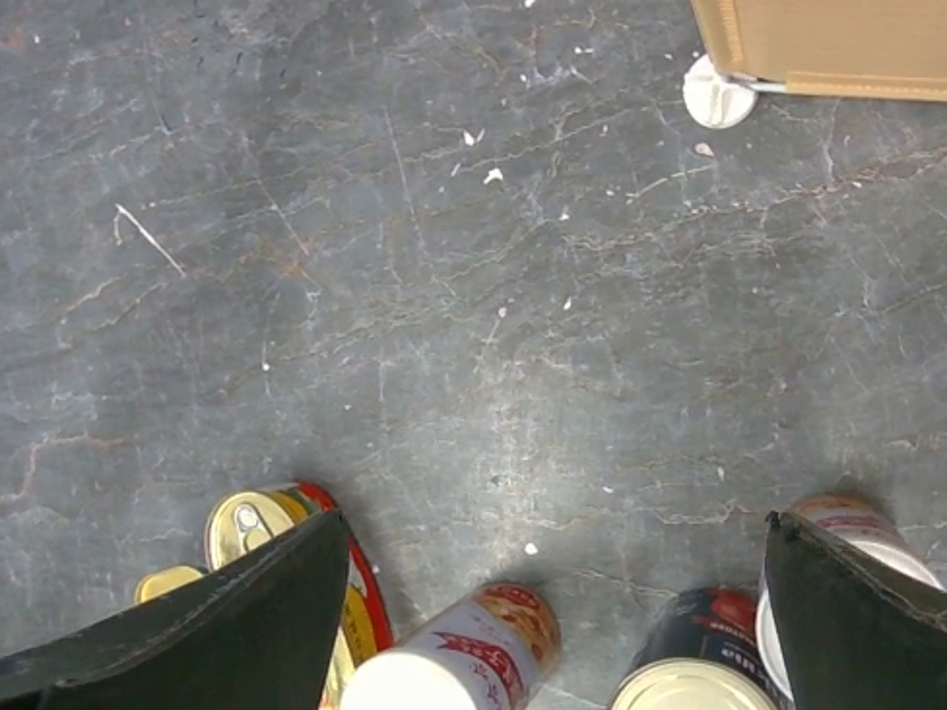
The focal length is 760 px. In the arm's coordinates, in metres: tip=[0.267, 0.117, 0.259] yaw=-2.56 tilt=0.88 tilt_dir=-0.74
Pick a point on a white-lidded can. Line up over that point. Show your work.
White-lidded can: at (431, 703)
Going straight down, the gripper lands at: (697, 463)
Error right in the image ≈ -0.093 m
Error up in the image ≈ -0.092 m
Image right, in the arm's axes = (cos(yaw), sin(yaw)) = (cos(-2.56), sin(-2.56)) = (-0.836, -0.549)
Image up, in the arm's axes = (-sin(yaw), cos(yaw)) = (0.549, -0.836)
Move = error right × image right + error up × image up = -0.093 × (-0.836, -0.549) + (-0.092) × (0.549, -0.836) = (0.027, 0.128) m
Goal = tip + move = (0.267, 0.117) + (0.027, 0.128) = (0.294, 0.245) m
Distance to move = √(0.027² + 0.128²) = 0.131 m
Lined up to begin with (within 0.02 m)? 0.131 ≥ 0.02, so no
